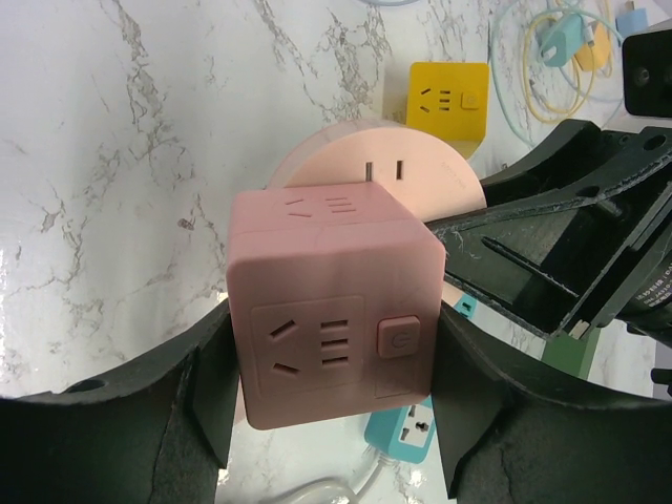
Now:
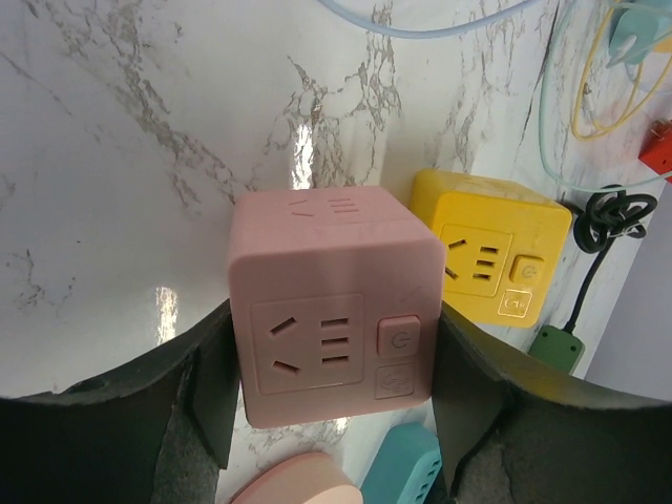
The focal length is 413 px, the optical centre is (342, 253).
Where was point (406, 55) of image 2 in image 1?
[390, 24]
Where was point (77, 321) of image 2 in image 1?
[224, 101]
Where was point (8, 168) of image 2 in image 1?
[212, 19]
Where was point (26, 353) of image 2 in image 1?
[202, 107]
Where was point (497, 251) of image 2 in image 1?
[450, 92]
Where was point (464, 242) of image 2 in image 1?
[430, 89]
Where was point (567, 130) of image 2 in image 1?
[526, 109]
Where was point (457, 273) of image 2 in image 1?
[429, 109]
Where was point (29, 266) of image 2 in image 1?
[211, 64]
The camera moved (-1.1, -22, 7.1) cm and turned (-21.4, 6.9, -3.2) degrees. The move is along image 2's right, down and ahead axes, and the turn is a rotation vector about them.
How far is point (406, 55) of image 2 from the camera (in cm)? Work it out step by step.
Match in image 1: (390, 24)
Lens distortion: small
Corrected for the turn = (390, 24) rotated by (21.4, -6.9, 3.2) degrees = (370, -238)
Shift in y = -238 − 55 = -293 px
Pixels from centre = -238 − 253 = -491 px
Depth = (focal length × move down − pixels from centre × move ahead) / shift = (413 × (-22) − (-491) × 7.1) / (-293) = (-9086 − (-3486.1)) / (-293) = -5599.9 / (-293) = 19.1 cm
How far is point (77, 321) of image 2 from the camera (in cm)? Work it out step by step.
Match in image 1: (224, 101)
Lens distortion: small
Corrected for the turn = (224, 101) rotated by (21.4, -6.9, 3.2) degrees = (144, -140)
Shift in y = -140 − 321 = -461 px
Pixels from centre = -140 − 253 = -393 px
Depth = (focal length × move down − pixels from centre × move ahead) / shift = (413 × (-22) − (-393) × 7.1) / (-461) = (-9086 − (-2790.3)) / (-461) = -6295.7 / (-461) = 13.7 cm
